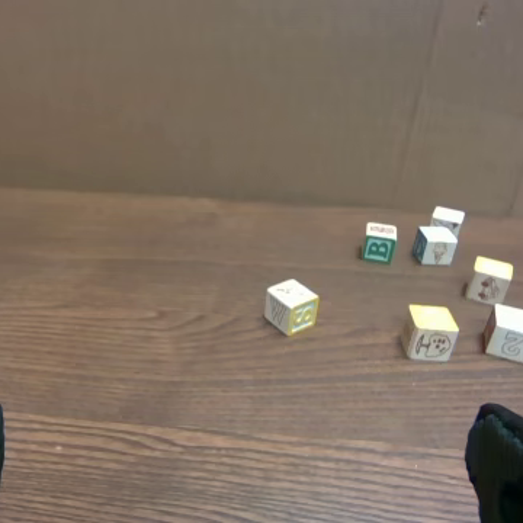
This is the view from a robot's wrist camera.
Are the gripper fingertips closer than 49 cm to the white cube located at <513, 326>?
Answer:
Yes.
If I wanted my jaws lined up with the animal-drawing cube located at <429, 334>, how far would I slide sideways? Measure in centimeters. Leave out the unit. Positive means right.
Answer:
+15.8
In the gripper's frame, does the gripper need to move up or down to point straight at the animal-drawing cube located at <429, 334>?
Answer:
down
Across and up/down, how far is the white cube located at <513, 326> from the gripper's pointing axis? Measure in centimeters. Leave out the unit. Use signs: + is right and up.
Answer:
(+22.3, -12.6)
